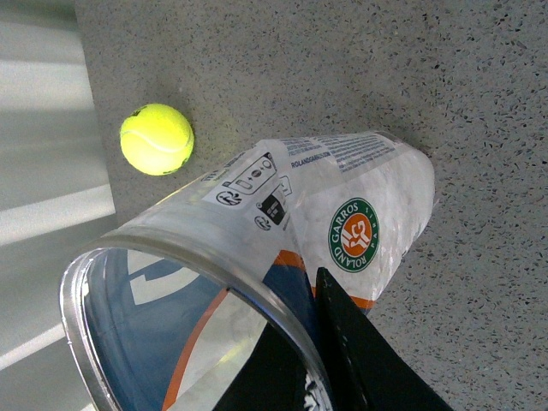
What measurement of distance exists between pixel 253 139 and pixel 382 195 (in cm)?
18.7

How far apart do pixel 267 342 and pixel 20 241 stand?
18.12 inches

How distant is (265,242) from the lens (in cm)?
7.7

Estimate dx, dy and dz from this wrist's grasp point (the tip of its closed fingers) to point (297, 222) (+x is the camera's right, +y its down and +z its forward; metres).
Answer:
(-0.002, -0.018, 0.003)

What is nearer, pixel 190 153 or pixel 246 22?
pixel 246 22

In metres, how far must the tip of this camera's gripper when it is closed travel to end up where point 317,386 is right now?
0.035

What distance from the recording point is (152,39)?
357mm

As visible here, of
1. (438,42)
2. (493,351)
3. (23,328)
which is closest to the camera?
(438,42)

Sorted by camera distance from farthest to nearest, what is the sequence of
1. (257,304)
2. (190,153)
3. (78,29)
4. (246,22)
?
(78,29)
(190,153)
(246,22)
(257,304)

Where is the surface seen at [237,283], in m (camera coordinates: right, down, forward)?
(-0.007, 0.014, 0.065)

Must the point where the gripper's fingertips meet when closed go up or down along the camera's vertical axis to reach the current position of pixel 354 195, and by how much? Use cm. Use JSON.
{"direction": "up", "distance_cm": 2.7}

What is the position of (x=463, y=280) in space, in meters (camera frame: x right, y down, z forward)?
(0.130, 0.048, 0.232)

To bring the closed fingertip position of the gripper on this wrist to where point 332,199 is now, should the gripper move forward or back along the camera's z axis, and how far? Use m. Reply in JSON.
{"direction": "forward", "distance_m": 0.020}

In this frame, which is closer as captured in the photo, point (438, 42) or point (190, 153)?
point (438, 42)

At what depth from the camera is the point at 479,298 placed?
229 mm

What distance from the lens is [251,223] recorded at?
0.079m

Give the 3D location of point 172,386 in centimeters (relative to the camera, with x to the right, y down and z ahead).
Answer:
(-3.4, 5.9, 11.3)

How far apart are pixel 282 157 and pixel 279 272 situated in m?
0.050

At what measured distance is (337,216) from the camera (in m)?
0.122

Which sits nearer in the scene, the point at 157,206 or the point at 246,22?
the point at 157,206

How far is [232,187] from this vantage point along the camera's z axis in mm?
87

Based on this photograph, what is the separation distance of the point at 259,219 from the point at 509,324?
224mm

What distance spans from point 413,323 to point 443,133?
14.3cm

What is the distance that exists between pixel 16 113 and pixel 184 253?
46.2 centimetres

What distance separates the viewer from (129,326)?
0.355 ft

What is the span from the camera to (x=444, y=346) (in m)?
0.252

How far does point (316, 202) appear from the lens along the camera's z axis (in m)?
0.115
